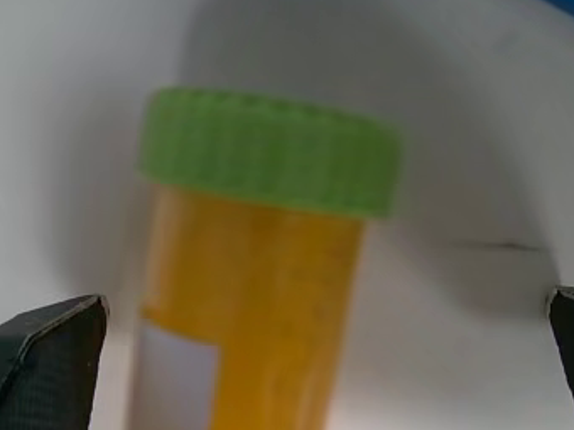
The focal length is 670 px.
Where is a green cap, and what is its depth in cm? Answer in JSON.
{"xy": [247, 147], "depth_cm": 7.5}
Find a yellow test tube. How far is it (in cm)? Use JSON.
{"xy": [270, 188], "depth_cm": 7.5}
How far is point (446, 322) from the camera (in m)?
0.102
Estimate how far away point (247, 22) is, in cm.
9.9
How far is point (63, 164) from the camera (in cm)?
10.5
